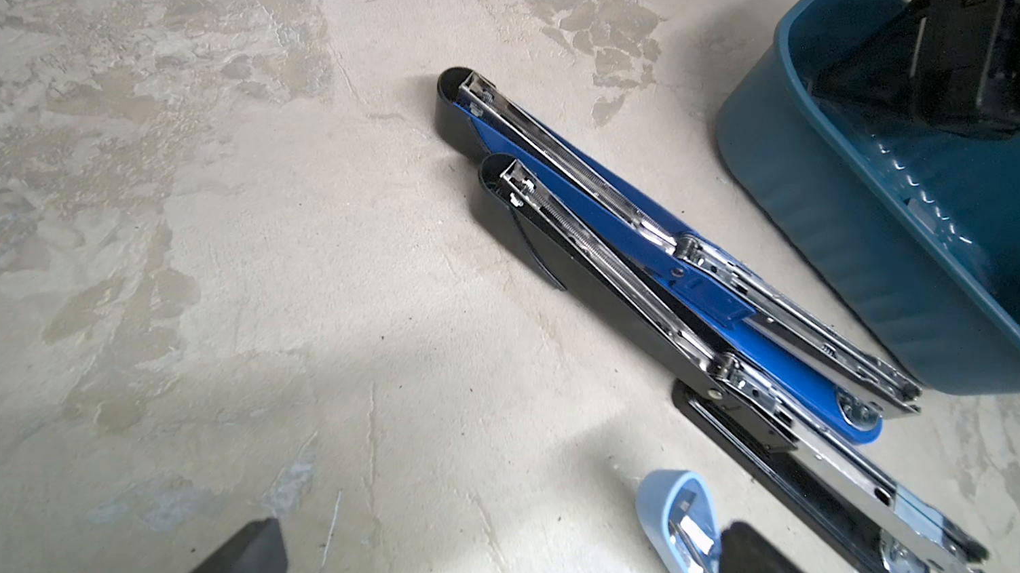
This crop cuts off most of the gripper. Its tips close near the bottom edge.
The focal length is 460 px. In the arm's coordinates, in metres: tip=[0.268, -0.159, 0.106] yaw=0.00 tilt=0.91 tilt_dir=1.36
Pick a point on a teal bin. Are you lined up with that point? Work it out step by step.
Teal bin: pixel (959, 236)
Where the gripper would land if lowered straight down: (428, 531)
Error right in the image ≈ 0.376 m
Error up in the image ≈ 0.174 m
Image right, in the arm's axes = (cos(yaw), sin(yaw)) = (cos(0.00), sin(0.00)) = (1.000, 0.000)
Image up, in the arm's axes = (-sin(yaw), cos(yaw)) = (0.000, 1.000)
Move = error right × image right + error up × image up = 0.376 × (1.000, 0.000) + 0.174 × (0.000, 1.000) = (0.376, 0.174) m
Goal = tip + move = (0.268, -0.159) + (0.376, 0.174) = (0.644, 0.015) m
Distance to move = √(0.376² + 0.174²) = 0.414 m
Lined up (within 0.02 m)? 0.414 ≥ 0.02, so no
